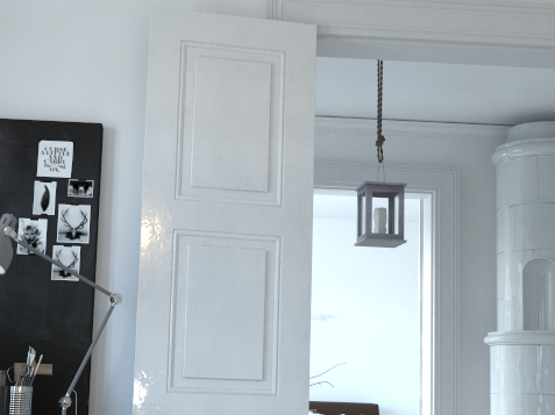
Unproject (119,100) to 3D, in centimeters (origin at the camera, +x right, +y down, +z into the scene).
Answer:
(-63, -42, 407)

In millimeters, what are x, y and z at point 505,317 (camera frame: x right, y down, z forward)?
(1492, 727, 6849)

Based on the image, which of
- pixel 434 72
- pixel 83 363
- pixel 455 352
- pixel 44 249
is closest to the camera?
pixel 83 363

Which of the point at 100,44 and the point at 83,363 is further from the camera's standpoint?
the point at 100,44

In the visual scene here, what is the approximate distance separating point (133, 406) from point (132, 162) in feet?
3.15

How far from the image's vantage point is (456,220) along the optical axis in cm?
724

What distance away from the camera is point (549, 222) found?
6.77 metres

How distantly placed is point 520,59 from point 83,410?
2308 millimetres

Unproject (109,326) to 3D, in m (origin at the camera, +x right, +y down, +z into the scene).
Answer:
(-0.64, 0.45, 3.91)

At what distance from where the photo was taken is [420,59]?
4.44 m

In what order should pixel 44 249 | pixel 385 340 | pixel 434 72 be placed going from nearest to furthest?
pixel 44 249, pixel 434 72, pixel 385 340

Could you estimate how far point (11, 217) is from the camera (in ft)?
11.4

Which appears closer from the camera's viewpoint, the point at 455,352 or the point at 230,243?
the point at 230,243

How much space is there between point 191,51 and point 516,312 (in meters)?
3.59

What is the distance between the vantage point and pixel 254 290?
3.89 metres

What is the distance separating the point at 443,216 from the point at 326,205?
3.37 meters

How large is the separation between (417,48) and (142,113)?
116 centimetres

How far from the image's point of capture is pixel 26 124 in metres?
3.95

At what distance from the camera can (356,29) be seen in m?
4.20

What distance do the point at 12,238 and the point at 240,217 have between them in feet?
2.89

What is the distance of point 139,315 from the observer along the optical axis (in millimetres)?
3754

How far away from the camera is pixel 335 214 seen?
11.1m

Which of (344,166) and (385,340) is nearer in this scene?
(344,166)
